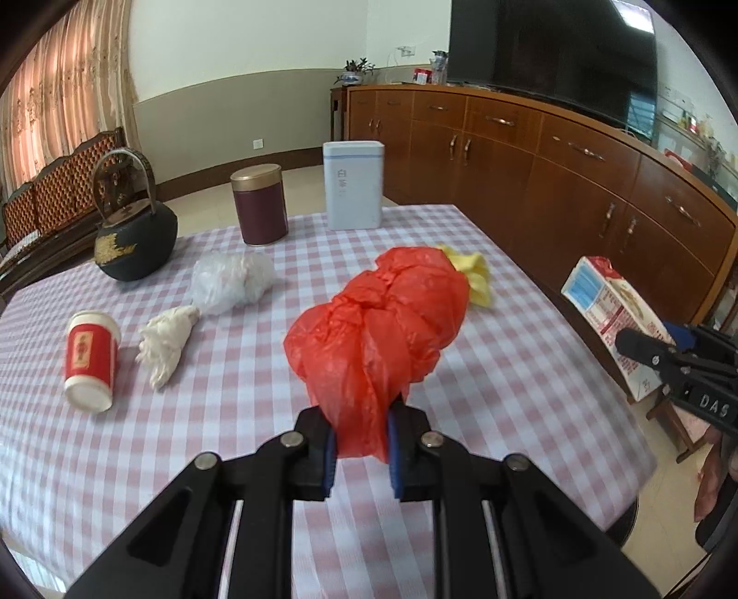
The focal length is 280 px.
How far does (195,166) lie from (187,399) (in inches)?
98.10

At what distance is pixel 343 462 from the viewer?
0.165 metres

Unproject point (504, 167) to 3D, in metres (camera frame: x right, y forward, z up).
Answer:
(0.562, 0.889, 0.570)

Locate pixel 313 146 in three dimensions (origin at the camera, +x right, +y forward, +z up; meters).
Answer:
(-0.438, 2.245, 1.546)

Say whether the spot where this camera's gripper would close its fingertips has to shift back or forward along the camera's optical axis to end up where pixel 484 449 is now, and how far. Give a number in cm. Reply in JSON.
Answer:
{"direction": "forward", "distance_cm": 3.8}

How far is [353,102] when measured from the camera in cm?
161.3

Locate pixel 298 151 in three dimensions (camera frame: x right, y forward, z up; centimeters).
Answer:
(-56.9, 223.0, 148.4)

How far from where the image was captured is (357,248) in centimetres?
35.8

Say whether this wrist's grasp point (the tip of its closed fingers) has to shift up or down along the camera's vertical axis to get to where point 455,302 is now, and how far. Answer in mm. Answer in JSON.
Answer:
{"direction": "up", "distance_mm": 40}

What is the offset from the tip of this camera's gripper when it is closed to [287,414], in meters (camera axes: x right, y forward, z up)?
(-0.053, 0.060, -0.039)

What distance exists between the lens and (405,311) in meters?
0.116

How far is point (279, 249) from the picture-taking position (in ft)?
1.169

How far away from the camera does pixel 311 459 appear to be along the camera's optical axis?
0.241 feet

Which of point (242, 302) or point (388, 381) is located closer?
point (388, 381)

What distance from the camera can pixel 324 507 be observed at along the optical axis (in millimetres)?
142

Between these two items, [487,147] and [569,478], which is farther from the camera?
[487,147]

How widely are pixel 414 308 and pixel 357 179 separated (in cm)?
28.9

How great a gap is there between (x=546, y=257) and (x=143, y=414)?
1.160 meters

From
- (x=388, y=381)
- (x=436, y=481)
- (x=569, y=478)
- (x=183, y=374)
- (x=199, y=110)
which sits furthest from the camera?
(x=199, y=110)

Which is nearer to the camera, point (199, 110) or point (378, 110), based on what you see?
point (378, 110)

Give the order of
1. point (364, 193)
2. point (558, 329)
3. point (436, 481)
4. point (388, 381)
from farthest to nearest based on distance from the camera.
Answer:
point (364, 193), point (558, 329), point (388, 381), point (436, 481)

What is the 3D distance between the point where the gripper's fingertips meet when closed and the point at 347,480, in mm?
76

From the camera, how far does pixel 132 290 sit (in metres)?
0.299

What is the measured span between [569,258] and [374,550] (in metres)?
1.035

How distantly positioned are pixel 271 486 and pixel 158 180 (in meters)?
2.700

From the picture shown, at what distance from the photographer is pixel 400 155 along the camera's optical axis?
1.433m

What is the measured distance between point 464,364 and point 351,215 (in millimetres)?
260
